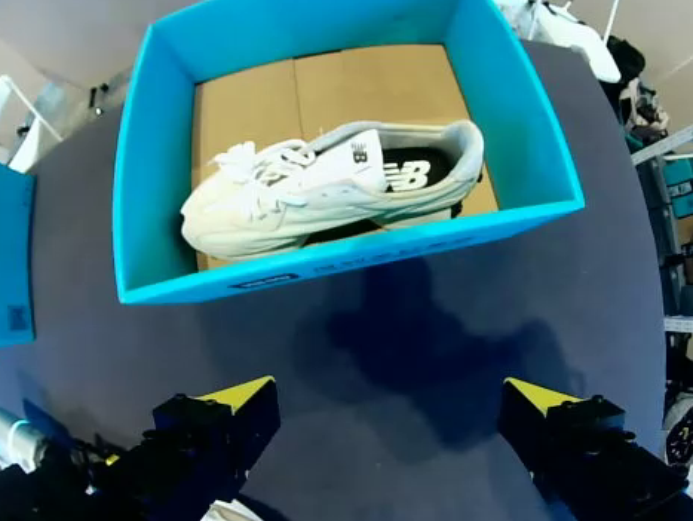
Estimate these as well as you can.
The image puts the spot at [434, 276] at a depth of 32.8 cm.
Measured point to point, the spot at [358, 359] and the spot at [434, 276] are 12.1 cm apart.
Along the camera's viewing axis, the spot at [460, 407] is 31.2 cm out.
As far as I can tell, the spot at [186, 247] is 31.6 cm from the camera.
The distance from the camera to the spot at [358, 359] comes out to 32.0 cm.
The camera sees the spot at [161, 359] at a depth of 32.3 cm.
From where the picture was taken, the spot at [241, 39] is about 29.6 cm away.
The z-distance from the camera to the spot at [141, 371] is 32.1 cm.
